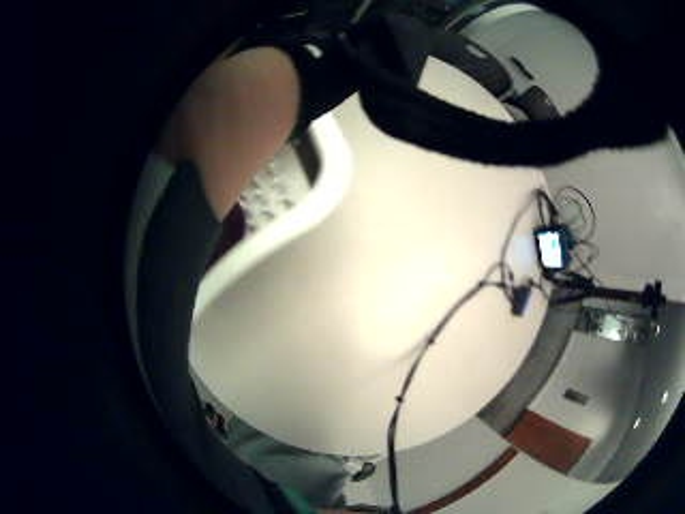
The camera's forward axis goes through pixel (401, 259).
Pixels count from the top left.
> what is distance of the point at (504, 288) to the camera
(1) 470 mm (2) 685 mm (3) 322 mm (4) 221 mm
(3)
